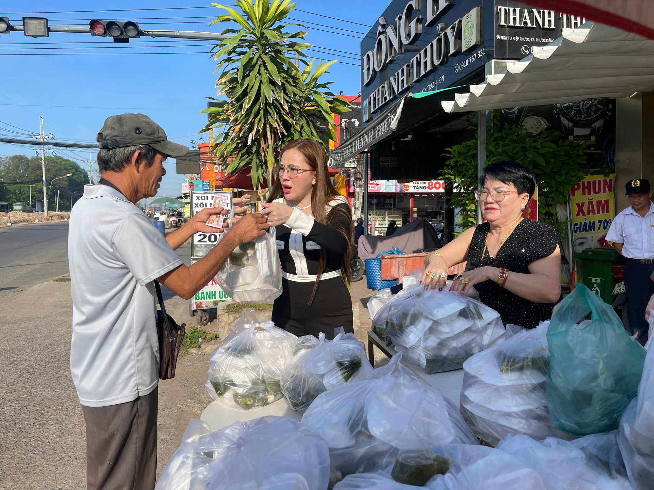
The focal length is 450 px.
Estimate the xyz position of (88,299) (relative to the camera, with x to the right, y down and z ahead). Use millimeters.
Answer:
(-788, 181, 1489)

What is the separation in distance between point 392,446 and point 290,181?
61.6 inches

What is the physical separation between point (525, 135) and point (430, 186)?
14.7 metres

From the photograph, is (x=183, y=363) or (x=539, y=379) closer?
(x=539, y=379)

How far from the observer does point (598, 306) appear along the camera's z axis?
1089 mm

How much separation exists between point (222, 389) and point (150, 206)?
78.7 metres

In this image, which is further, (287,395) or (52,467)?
(52,467)

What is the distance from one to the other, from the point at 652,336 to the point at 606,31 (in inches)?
90.4

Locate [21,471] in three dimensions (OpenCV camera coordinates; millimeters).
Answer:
(-1994, 1477, 2938)

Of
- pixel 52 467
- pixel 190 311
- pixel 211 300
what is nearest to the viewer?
pixel 52 467

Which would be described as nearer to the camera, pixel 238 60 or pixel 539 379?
pixel 539 379

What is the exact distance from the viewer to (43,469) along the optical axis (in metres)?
2.96

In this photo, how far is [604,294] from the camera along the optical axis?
5117 millimetres

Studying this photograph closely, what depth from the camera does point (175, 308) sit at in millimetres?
8023

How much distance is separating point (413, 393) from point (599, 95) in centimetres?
481

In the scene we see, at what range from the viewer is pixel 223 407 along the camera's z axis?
179cm

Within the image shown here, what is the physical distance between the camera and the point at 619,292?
198 inches

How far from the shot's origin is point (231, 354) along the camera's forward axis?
183 centimetres

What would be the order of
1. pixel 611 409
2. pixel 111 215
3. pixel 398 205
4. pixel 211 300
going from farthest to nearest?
pixel 398 205
pixel 211 300
pixel 111 215
pixel 611 409

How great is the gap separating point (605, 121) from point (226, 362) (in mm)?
5357

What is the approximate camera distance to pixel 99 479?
1.53 m

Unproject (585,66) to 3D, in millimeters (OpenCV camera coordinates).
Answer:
(1958, -1354, 3412)

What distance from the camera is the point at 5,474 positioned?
2.89 meters
